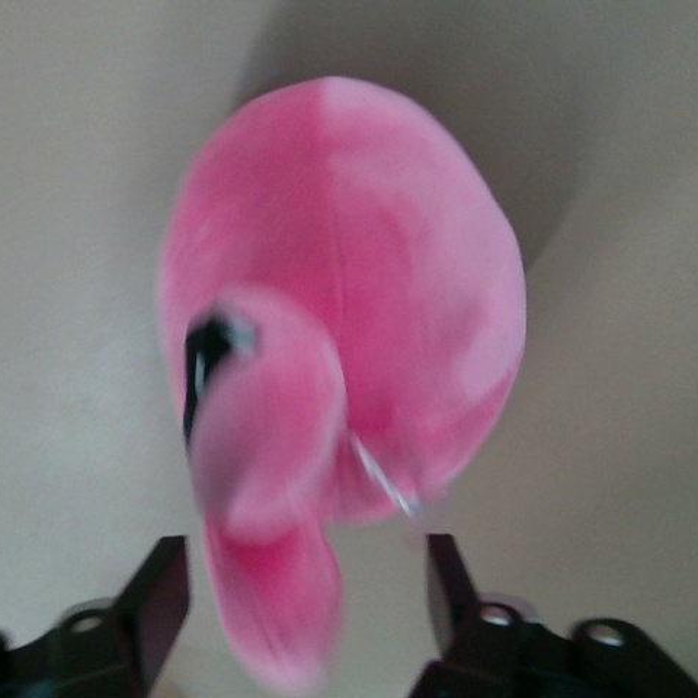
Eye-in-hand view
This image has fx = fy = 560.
L/R of the pink toy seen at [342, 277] w.r.t. gripper: Right.
the pink toy along-axis offset from the jaw tips: 1 in.
vertical fingertip jog to the pink toy in wrist frame: Up 3 in.
